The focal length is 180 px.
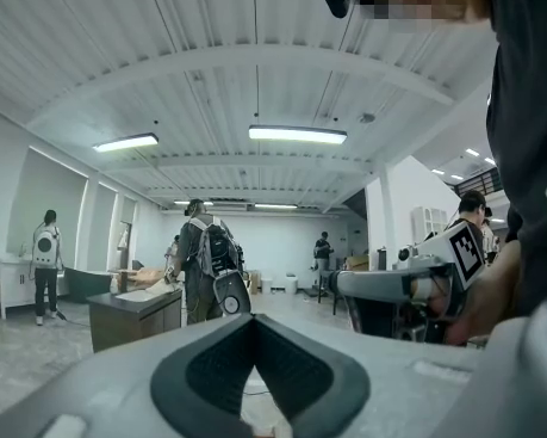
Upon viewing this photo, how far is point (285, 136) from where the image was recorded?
82.07 inches

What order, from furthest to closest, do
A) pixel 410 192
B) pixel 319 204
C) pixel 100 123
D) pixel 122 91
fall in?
pixel 319 204, pixel 410 192, pixel 100 123, pixel 122 91

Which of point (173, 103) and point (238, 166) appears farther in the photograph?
point (238, 166)

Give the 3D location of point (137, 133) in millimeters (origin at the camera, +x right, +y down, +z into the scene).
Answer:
(-2073, -1381, 2193)

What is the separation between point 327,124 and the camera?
231.2cm

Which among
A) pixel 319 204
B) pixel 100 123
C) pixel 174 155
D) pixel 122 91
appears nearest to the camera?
pixel 122 91

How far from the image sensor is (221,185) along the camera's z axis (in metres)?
4.55

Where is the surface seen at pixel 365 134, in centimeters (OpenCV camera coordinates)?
(137.3, -125.0, 243.3)

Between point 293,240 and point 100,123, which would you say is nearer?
point 100,123

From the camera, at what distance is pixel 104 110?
157.9 cm

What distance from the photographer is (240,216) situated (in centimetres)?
523.0

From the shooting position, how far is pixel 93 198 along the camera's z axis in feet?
9.15

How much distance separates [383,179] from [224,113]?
2666 mm

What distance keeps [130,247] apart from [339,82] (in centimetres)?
575.4

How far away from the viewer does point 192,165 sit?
3.01m

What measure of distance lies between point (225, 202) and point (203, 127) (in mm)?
2899

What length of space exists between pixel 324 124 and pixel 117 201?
16.391 feet

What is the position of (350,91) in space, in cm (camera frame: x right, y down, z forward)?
(87.9, -140.1, 170.8)

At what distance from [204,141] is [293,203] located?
118.32 inches

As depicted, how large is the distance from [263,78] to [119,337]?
2.57 m

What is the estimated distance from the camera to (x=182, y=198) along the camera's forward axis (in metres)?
4.64

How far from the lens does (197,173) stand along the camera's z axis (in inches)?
149.32

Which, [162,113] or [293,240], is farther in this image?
[293,240]
